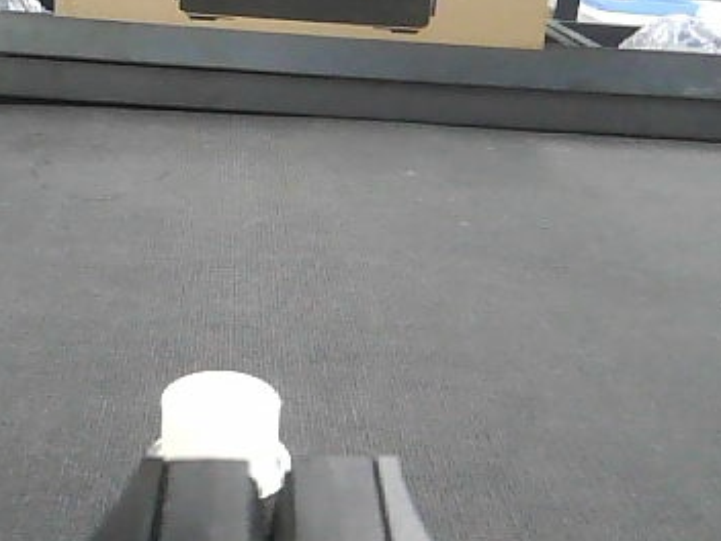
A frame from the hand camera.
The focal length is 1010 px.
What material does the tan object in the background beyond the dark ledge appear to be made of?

It appears to be made of cardboard.

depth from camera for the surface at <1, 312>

51.6 cm.

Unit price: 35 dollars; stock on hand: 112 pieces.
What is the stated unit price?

35 dollars.

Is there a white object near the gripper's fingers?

Yes, there is.

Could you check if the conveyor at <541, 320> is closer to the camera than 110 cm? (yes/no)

Yes.

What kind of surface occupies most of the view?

Most of the view is occupied by a flat, dark grey surface with a fine texture.

